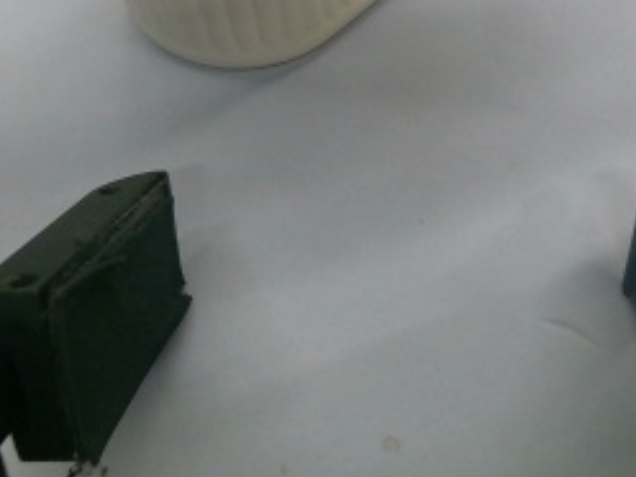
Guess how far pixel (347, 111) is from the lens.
11.6 cm or so.

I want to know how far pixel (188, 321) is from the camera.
Estimated at 10.2 cm.

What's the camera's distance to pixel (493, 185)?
The depth is 10.8 cm.

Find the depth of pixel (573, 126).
Around 11.1 cm.

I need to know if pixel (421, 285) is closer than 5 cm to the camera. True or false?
false

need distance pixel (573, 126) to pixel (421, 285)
Roughly 4.8 cm.

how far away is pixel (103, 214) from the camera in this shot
I'd say 7.9 cm.

